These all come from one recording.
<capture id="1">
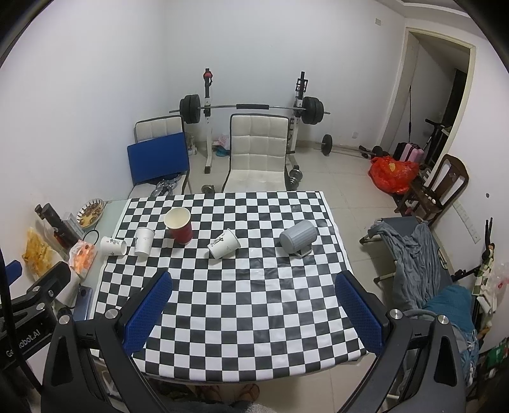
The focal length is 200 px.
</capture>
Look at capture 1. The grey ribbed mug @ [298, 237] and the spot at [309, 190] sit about 146 cm from each other.
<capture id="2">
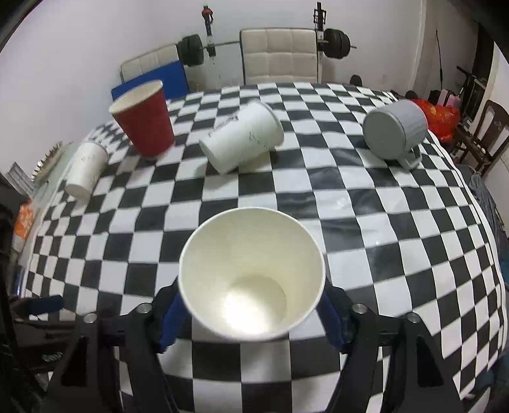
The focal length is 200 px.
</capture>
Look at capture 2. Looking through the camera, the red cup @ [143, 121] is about 22 cm away.
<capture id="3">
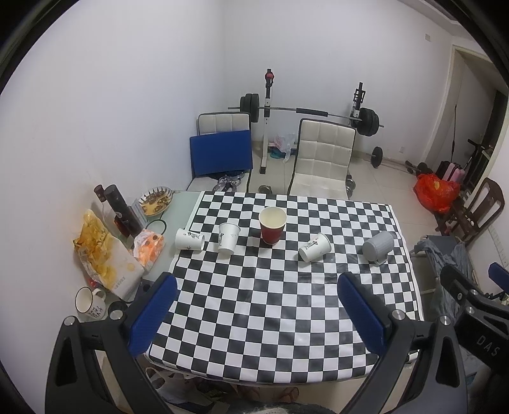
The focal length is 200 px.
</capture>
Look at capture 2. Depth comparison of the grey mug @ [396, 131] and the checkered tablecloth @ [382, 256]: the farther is the grey mug.
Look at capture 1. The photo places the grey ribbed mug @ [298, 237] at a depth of 59 cm.
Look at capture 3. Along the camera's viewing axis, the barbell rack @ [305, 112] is 173 cm out.
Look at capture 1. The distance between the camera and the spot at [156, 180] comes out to 133 cm.
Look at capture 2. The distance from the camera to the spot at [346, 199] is 21 cm.
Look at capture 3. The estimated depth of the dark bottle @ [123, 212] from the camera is 53 cm.
